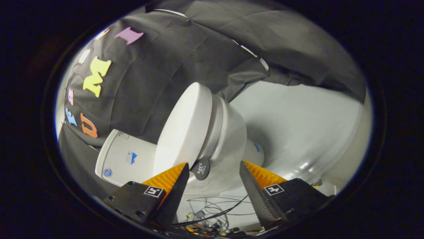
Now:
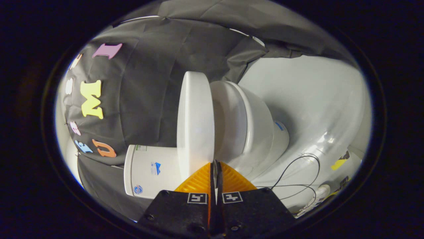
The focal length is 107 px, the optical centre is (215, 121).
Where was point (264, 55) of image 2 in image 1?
[264, 78]
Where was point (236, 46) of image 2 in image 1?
[241, 64]
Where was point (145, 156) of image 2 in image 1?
[125, 144]
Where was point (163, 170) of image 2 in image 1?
[137, 162]
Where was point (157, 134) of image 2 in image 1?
[142, 128]
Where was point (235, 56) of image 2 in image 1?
[237, 74]
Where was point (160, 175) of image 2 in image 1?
[133, 165]
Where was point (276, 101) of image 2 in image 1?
[261, 123]
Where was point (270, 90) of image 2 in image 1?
[258, 112]
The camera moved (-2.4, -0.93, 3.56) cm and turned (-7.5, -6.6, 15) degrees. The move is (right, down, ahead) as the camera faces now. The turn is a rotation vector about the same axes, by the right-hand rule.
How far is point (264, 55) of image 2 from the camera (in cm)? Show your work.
Same point in image 1: (264, 78)
Lens distortion: too large to triangulate
Depth by eye ≈ 63.5 cm
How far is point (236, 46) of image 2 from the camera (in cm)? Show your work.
Same point in image 1: (241, 64)
Lens distortion: too large to triangulate
Depth by eye ≈ 64.8 cm
